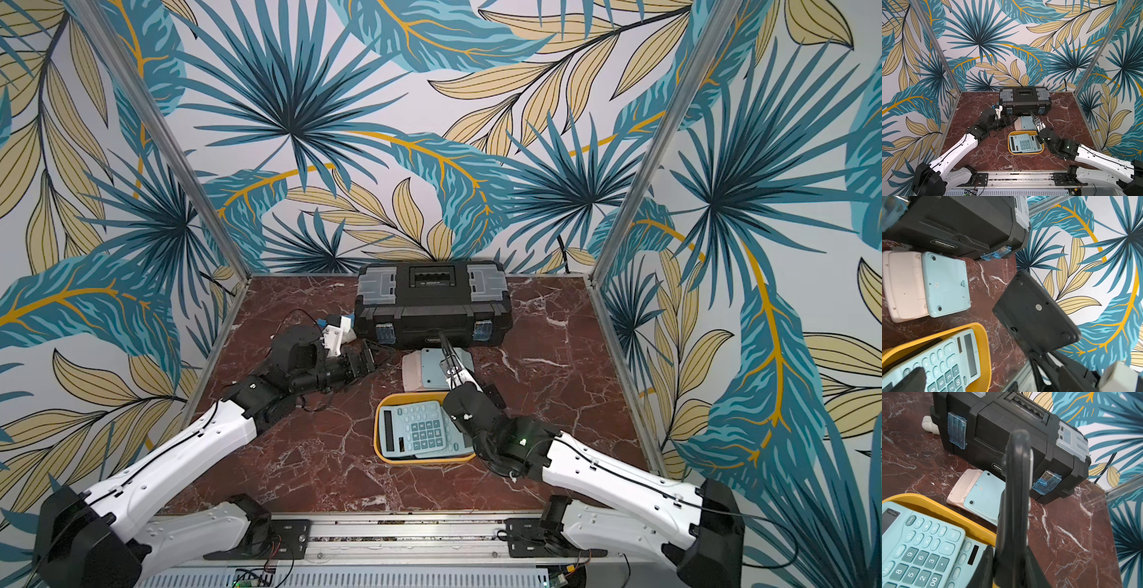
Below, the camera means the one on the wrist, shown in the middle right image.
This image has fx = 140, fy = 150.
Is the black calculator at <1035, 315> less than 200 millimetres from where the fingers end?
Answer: Yes.
